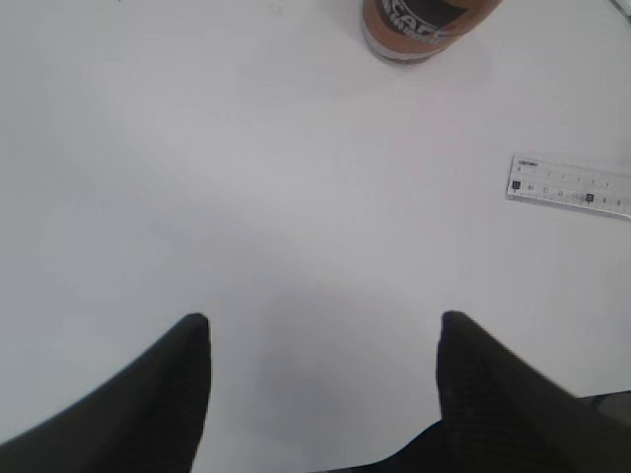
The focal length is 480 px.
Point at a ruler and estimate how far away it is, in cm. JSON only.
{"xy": [573, 187], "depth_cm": 32.2}
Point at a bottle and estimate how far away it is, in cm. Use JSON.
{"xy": [406, 32], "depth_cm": 24.6}
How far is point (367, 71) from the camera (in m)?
0.298
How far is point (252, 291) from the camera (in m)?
0.295
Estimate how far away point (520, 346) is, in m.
0.323
